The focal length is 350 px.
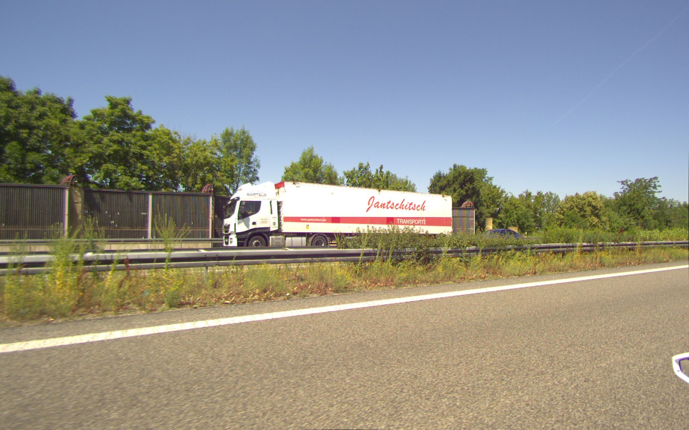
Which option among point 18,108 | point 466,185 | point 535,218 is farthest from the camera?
point 535,218

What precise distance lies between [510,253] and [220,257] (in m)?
9.50

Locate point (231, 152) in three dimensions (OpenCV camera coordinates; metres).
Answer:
(-9.82, -5.36, 30.13)

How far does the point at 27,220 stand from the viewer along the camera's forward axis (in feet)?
68.5

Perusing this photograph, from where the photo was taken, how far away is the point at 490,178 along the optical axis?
49.9m

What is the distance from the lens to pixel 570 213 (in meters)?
58.7

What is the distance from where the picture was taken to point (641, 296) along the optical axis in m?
7.37

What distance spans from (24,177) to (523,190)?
191 ft

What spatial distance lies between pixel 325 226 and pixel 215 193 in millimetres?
10814

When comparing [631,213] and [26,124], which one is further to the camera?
[631,213]

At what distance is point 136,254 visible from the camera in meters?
6.60

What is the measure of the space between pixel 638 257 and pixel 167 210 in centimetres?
2681

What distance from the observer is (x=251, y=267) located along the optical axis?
777 cm

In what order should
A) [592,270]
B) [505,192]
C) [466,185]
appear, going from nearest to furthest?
[592,270]
[466,185]
[505,192]

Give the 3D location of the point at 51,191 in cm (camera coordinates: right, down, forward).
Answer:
(-1781, -148, 2127)

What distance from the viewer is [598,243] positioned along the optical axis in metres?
15.6

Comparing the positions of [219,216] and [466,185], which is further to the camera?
[466,185]

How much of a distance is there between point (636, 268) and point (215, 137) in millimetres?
27647

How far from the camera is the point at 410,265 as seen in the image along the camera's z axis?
29.7ft

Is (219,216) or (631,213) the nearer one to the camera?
(219,216)

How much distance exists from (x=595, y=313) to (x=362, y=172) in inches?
1301

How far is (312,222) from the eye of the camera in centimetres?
2125

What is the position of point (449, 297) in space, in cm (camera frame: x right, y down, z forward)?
(197, 148, 683)
